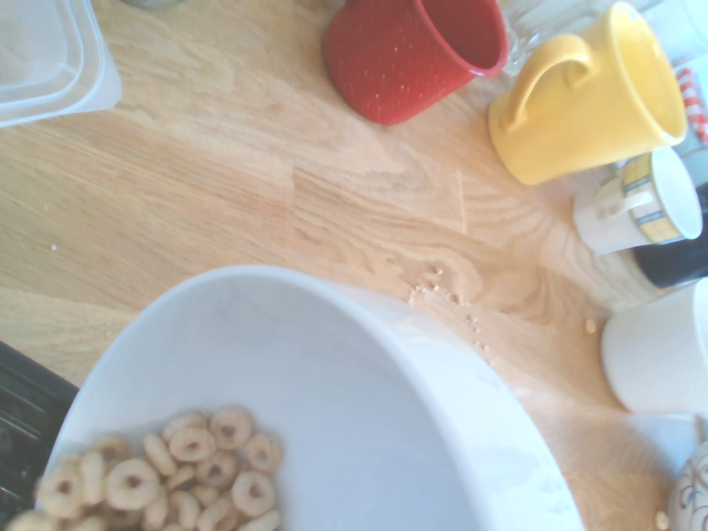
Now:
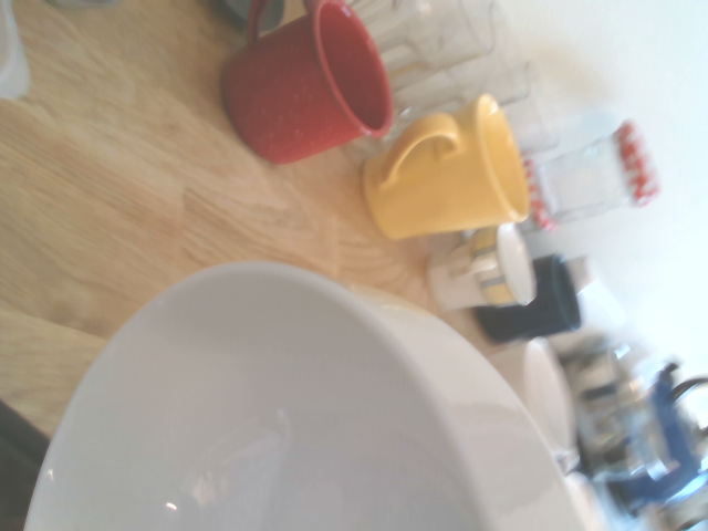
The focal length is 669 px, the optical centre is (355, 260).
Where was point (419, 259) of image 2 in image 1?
[564, 201]
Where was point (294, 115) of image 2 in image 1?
[397, 72]
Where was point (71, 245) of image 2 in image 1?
[186, 242]
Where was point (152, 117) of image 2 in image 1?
[252, 101]
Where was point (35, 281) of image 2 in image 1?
[156, 282]
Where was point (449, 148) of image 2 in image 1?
[582, 73]
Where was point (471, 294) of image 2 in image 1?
[626, 234]
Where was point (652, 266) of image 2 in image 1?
out of view
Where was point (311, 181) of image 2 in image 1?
[429, 137]
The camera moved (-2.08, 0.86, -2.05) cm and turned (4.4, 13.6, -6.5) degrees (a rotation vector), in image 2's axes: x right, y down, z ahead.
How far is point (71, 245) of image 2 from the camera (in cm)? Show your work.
Match in image 1: (186, 242)
Lens distortion: small
Without the rotation = (186, 242) rotated by (-4.4, -13.6, 6.5) degrees = (3, 264)
Shift in x = 3 − 71 = -68 px
Pixels from centre = 3 − 355 = -352 px
Depth = (focal length × move right − pixels from centre × move ahead) ÷ shift = (669 × (-2.08) − (-352) × (-2.05)) ÷ (-68) = (-1391.52 − 721.6) ÷ (-68) = -2113.12 ÷ (-68) = 31.1 cm
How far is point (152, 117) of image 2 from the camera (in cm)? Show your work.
Match in image 1: (252, 101)
Lens distortion: small
Without the rotation = (252, 101) rotated by (-4.4, -13.6, 6.5) degrees = (101, 126)
Shift in x = 101 − 152 = -51 px
Pixels from centre = 101 − 355 = -254 px
Depth = (focal length × move right − pixels from centre × move ahead) ÷ shift = (669 × (-2.08) − (-254) × (-2.05)) ÷ (-51) = (-1391.52 − 520.7) ÷ (-51) = -1912.22 ÷ (-51) = 37.5 cm
